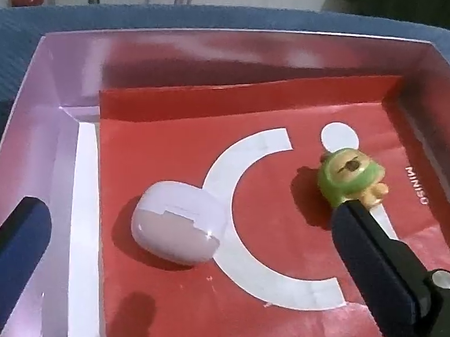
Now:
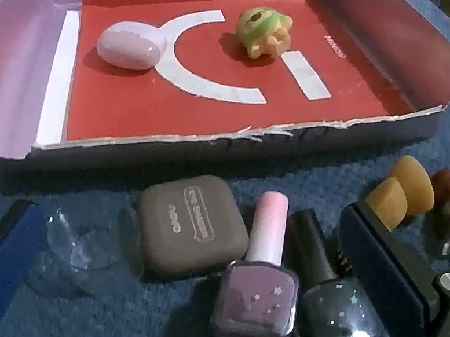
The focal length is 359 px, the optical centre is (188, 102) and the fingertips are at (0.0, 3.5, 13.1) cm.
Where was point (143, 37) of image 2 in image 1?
[198, 223]
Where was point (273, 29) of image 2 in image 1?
[370, 185]
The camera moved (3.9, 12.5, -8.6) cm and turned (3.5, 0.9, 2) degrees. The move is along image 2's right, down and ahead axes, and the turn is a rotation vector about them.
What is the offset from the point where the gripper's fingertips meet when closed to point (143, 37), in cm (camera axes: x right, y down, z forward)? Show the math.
Match in image 1: (198, 223)
Lens distortion: small
Corrected for the turn = (198, 223) rotated by (-3.5, -0.9, -2) degrees = (197, 248)
Disparity in y = 248 - 37 = 211 px
Pixels from centre = 248 - 102 = 146 px
Depth = (focal length * move down - pixels from centre * move ahead) / disparity = (359 * 12.5 - 146 * (-8.6)) / 211 = (4487.5 - (-1255.6)) / 211 = 5743.1 / 211 = 27.2 cm
Right of the camera: about -3.5 cm
Down from the camera: about -5.1 cm
From the fingertips = (right, down, depth) - fingertips = (-3.5, -5.1, 27.2) - (0.0, 3.5, 13.1) = (-3.5, -8.6, 14.1) cm
Between the fingers? no
